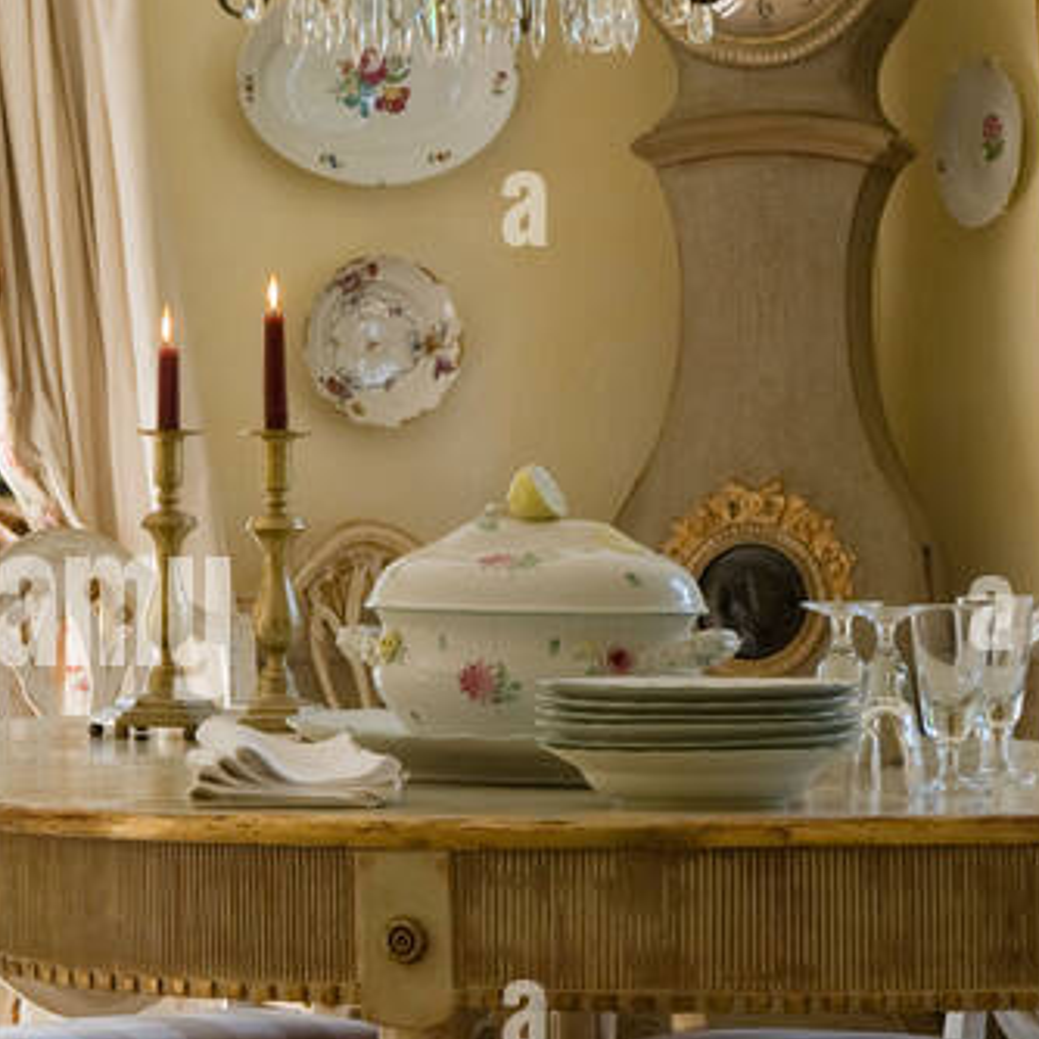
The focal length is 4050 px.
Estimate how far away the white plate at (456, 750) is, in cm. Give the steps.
Endpoints: (348, 734), (576, 771)
True size ≈ 19.3 cm
Apparent size = √((576 − 348)² + (771 − 734)²) = 231 px
Distance = focal length × true size ÷ apparent size = 4050 × 19.3 ÷ 231 = 338.4 cm
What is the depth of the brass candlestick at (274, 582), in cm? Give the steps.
Endpoints: (280, 429), (272, 730)
True size ≈ 26.9 cm
Apparent size = √((280 − 272)² + (730 − 429)²) = 301 px
Distance = focal length × true size ÷ apparent size = 4050 × 26.9 ÷ 301 = 361.9 cm
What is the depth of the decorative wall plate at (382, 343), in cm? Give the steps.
Endpoints: (385, 257), (385, 431)
True size ≈ 25.6 cm
Apparent size = 431 − 257 = 174 px
Distance = focal length × true size ÷ apparent size = 4050 × 25.6 ÷ 174 = 595.9 cm
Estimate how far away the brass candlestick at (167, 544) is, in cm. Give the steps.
Endpoints: (180, 426), (138, 740)
True size ≈ 29.5 cm
Apparent size = √((180 − 138)² + (740 − 426)²) = 317 px
Distance = focal length × true size ÷ apparent size = 4050 × 29.5 ÷ 317 = 376.9 cm
